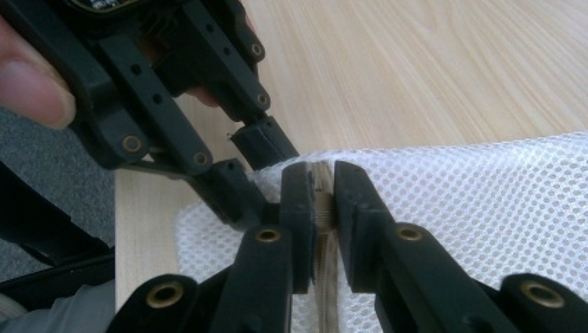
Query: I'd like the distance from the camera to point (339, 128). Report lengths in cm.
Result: It's roughly 18.9 cm from the lens.
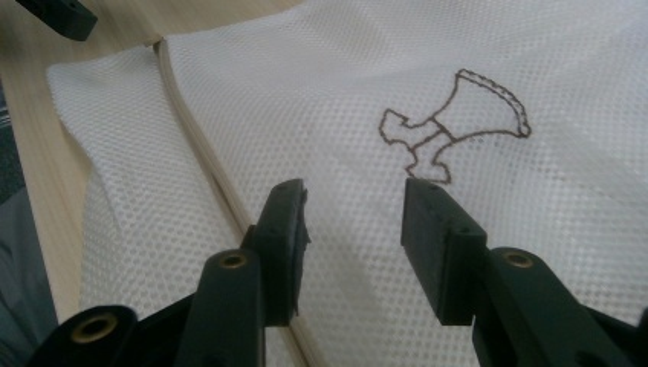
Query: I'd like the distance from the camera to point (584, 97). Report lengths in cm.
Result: It's roughly 20.9 cm from the lens.
